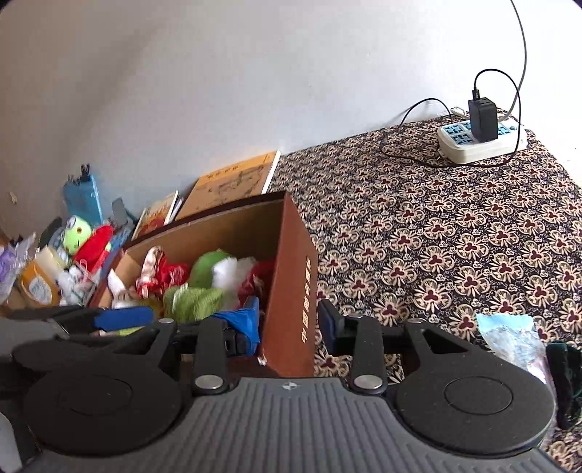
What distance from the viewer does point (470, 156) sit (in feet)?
1.184

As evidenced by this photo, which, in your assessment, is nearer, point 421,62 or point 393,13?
point 393,13

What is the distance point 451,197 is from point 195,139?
2.028 feet

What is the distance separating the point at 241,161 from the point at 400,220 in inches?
18.72

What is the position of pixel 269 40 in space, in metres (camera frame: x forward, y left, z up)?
(0.471, 0.044, 0.418)

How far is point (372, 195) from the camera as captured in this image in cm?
41.8

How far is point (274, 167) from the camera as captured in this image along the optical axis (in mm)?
619

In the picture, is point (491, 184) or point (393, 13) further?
point (393, 13)

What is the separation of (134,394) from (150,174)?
0.854 m

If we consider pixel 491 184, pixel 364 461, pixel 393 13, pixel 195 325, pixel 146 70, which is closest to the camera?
pixel 364 461

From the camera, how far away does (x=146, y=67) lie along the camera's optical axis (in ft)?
1.720

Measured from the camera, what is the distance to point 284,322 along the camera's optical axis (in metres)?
0.217

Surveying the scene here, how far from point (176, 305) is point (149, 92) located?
61.7 centimetres

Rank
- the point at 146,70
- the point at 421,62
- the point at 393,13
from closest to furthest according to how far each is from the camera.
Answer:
the point at 393,13, the point at 421,62, the point at 146,70

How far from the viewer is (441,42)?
1.303 ft

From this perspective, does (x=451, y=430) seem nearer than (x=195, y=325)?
Yes

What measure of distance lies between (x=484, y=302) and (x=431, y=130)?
40.2 centimetres

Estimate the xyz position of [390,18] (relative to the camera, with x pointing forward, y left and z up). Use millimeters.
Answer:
(390, -204, 443)

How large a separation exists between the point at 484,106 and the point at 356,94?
0.980 feet

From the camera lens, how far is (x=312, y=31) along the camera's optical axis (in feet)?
1.457

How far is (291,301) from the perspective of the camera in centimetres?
24.0

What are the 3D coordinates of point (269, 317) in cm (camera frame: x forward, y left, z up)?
(19.4, 1.5, -6.0)

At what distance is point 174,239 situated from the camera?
394 mm
